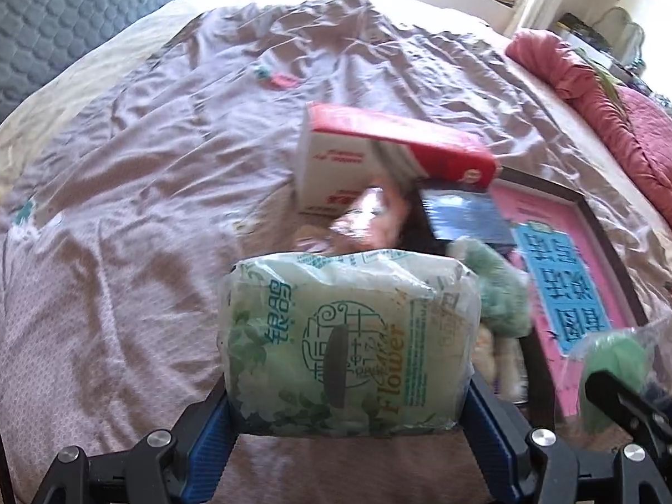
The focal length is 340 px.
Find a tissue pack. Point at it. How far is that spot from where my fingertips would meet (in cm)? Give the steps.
Where the fingertips would meet: pixel (352, 368), depth ≈ 13.1 cm
Tissue pack: pixel (351, 336), depth ≈ 9.0 cm
Ahead = object depth - fingertip depth = 9.0 - 13.1 = -4.1 cm
Right of the fingertips ≈ 0.0 cm
Down from the fingertips ≈ -2.0 cm
Straight-line distance = √(ahead² + right² + down²) = √((-4.1)² + 0.0² + (-2.0)²) = 4.6 cm
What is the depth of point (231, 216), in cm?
27.1
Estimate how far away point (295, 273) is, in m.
0.09
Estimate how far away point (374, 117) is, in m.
0.28
